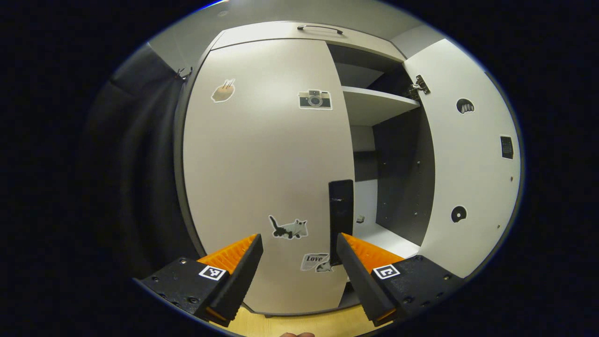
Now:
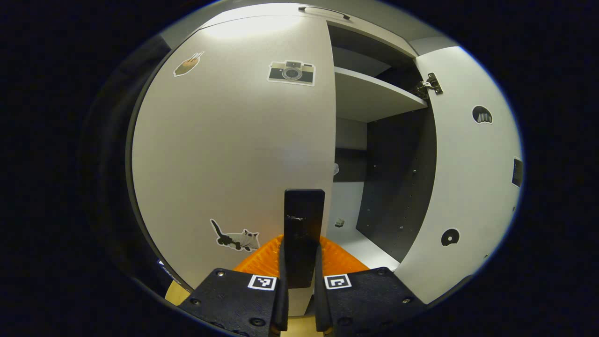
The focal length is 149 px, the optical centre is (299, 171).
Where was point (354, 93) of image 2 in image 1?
[358, 105]
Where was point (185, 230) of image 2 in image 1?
[241, 230]
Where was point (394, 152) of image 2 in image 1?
[399, 149]
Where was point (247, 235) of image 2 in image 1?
[298, 223]
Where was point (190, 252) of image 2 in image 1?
hidden
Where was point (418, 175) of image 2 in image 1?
[421, 166]
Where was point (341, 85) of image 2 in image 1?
[348, 101]
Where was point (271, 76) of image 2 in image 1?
[301, 105]
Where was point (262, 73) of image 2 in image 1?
[293, 101]
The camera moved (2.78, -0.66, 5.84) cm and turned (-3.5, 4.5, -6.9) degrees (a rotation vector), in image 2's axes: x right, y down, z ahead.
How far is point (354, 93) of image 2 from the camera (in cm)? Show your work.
In image 1: (358, 105)
Lens distortion: too large to triangulate
Depth ~ 23.2 cm
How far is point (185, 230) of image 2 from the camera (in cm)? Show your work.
In image 1: (241, 230)
Lens distortion: too large to triangulate
Depth ~ 12.5 cm
